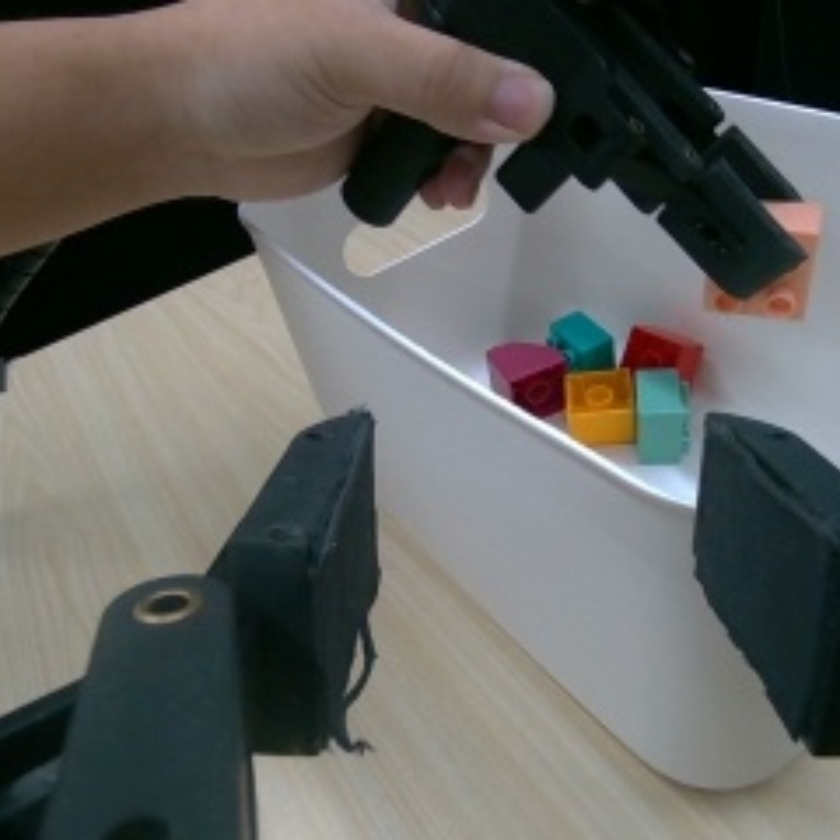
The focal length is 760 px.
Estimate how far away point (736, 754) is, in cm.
21.1
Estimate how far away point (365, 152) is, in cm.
25.9
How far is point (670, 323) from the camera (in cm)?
38.1
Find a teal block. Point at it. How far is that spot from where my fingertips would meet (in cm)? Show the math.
Where the fingertips would meet: pixel (530, 463), depth ≈ 11.2 cm
Teal block: pixel (659, 386), depth ≈ 34.2 cm
Ahead = object depth - fingertip depth = 34.2 - 11.2 = 23.0 cm
Right of the fingertips ≈ 7.6 cm
Down from the fingertips ≈ -2.1 cm
Straight-line distance = √(ahead² + right² + down²) = √(23.0² + 7.6² + (-2.1)²) = 24.3 cm
